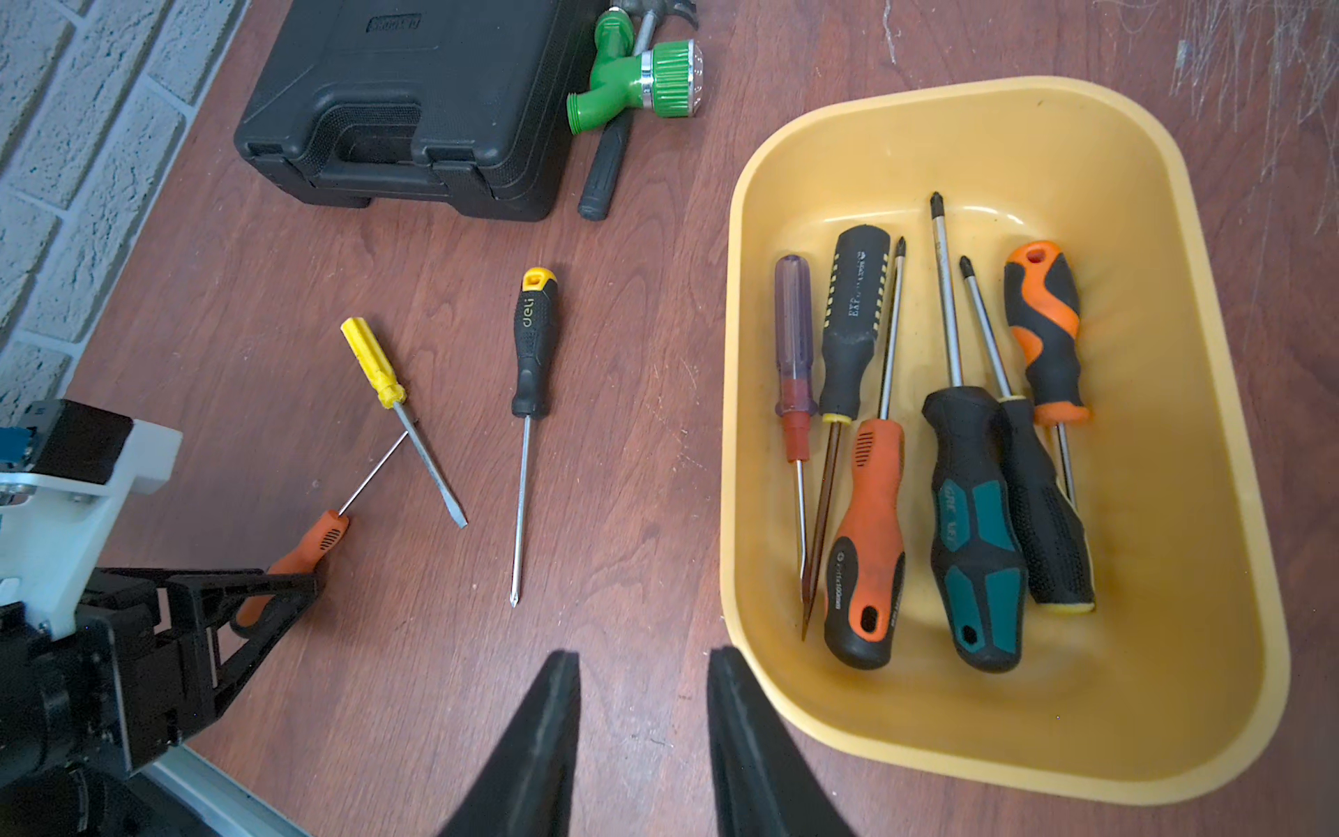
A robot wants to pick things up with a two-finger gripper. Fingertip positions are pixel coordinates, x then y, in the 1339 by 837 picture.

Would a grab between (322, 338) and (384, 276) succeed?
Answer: No

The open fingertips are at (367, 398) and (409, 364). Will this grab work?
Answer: Yes

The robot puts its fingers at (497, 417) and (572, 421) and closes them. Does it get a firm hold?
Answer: Yes

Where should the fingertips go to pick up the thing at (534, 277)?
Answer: [[493, 364], [583, 377]]

